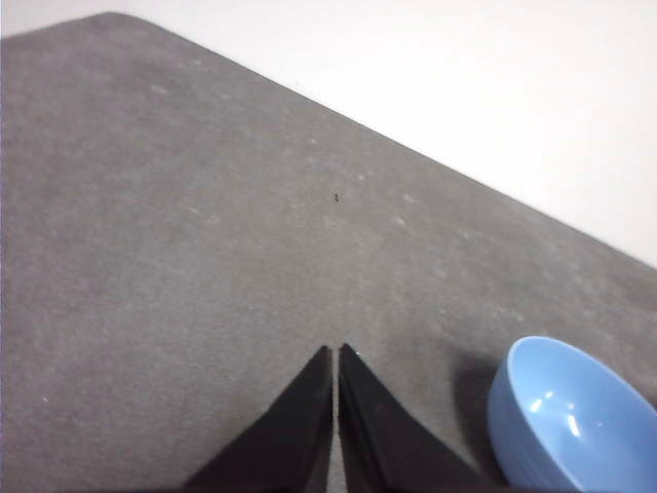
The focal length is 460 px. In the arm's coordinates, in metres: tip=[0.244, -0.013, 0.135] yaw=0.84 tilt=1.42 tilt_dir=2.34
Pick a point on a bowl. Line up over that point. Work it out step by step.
Bowl: at (574, 416)
Where the gripper would land: below the picture
Offset right in the picture ≈ 0.226 m
Offset up in the picture ≈ 0.131 m
Picture right, in the arm's axes = (cos(yaw), sin(yaw)) = (cos(0.84), sin(0.84)) = (0.667, 0.745)
Picture up, in the arm's axes = (-sin(yaw), cos(yaw)) = (-0.745, 0.667)
Move = offset right × picture right + offset up × picture up = 0.226 × (0.667, 0.745) + 0.131 × (-0.745, 0.667) = (0.053, 0.256) m
Goal = tip + move = (0.244, -0.013) + (0.053, 0.256) = (0.297, 0.243) m
Distance to move = √(0.053² + 0.256²) = 0.261 m
Lined up to begin with (within 0.02 m)? 0.261 ≥ 0.02, so no
